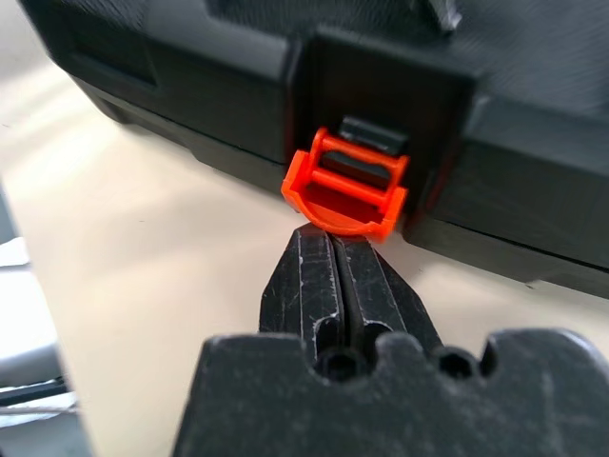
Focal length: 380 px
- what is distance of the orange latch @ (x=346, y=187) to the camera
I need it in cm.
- 9.4 cm
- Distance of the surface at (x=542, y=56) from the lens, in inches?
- 3.1 in
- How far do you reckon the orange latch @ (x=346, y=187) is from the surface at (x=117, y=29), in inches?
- 2.8 in
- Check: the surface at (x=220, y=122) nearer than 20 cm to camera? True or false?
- true
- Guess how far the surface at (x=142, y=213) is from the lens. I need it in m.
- 0.134 m
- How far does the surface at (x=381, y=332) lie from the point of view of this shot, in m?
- 0.063 m
